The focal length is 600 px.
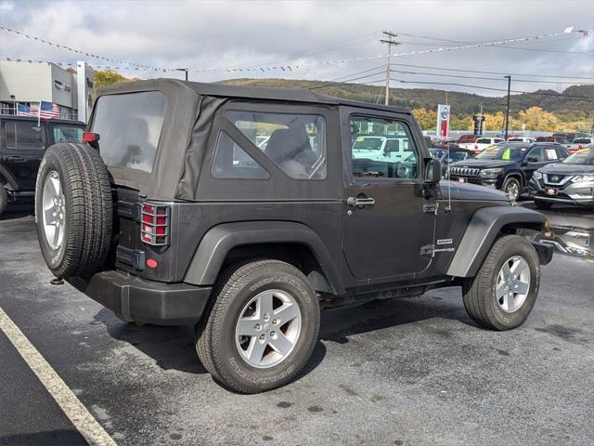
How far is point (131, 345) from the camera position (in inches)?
185

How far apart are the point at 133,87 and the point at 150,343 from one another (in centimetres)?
199

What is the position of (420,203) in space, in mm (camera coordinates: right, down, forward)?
(974, -150, 4699)

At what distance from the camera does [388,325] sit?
5.46 metres

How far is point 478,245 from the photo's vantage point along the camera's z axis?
5023 mm

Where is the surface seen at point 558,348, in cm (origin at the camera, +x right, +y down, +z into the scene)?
(213, 103, 488)

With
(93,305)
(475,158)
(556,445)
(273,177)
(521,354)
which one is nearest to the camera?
(556,445)

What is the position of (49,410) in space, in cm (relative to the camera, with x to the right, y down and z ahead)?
(-145, 110, 352)

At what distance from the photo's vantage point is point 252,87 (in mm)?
3947

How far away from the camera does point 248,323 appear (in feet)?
12.4

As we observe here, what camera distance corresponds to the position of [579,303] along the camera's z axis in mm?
6336

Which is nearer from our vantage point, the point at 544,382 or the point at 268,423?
the point at 268,423

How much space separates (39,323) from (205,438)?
258cm

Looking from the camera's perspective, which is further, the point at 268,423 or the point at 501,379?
the point at 501,379

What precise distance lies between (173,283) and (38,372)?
132cm

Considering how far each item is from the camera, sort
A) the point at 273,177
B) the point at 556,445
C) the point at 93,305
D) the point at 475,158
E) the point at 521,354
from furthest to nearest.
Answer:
1. the point at 475,158
2. the point at 93,305
3. the point at 521,354
4. the point at 273,177
5. the point at 556,445

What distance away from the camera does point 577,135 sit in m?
59.2

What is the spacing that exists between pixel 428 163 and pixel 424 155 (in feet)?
0.30

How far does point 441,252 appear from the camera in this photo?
493 cm

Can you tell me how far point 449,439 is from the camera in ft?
10.9

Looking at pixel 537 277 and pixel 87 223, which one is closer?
pixel 87 223

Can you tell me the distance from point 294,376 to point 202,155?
5.27 ft

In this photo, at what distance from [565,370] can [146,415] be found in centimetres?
300
